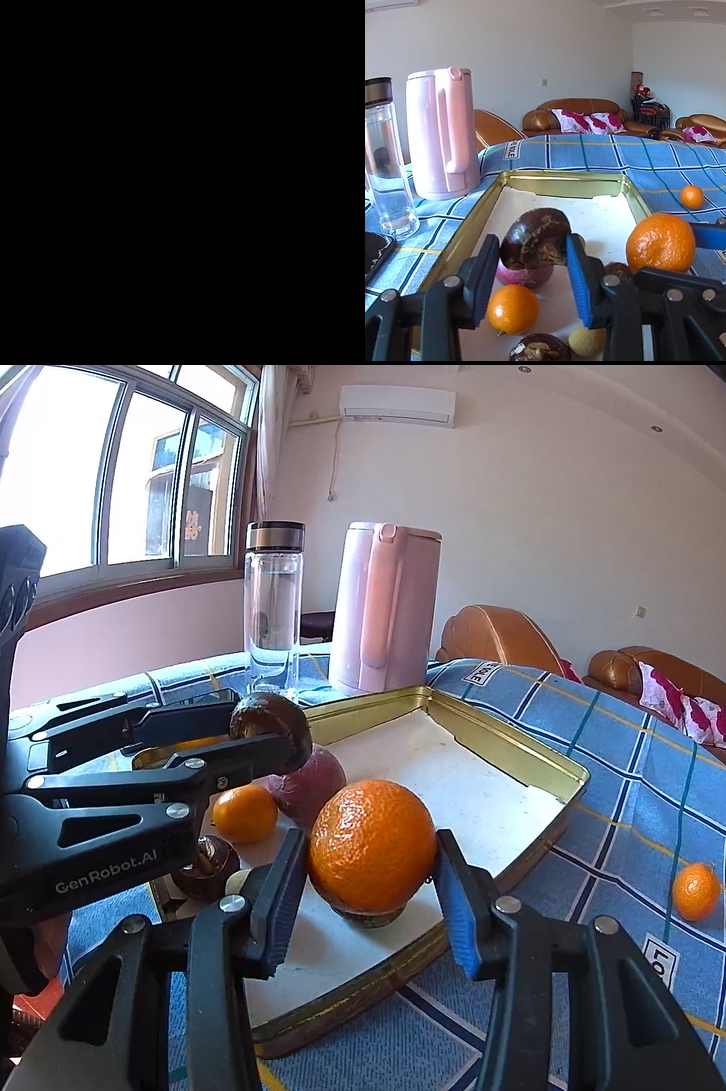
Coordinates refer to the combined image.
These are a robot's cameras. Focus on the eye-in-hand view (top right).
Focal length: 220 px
distance from camera to the dark brown mangosteen at (534, 233) (centimeters)? 11.0 cm
open gripper how much for the dark brown mangosteen at (534, 233) (centimeters)? 3.4 cm
Of the pale longan at (586, 340) and the gold tray at (482, 205), which one is farther from the camera? the gold tray
What's the range from the camera to the purple fruit at (524, 276) (centimeters)? 15.6 cm
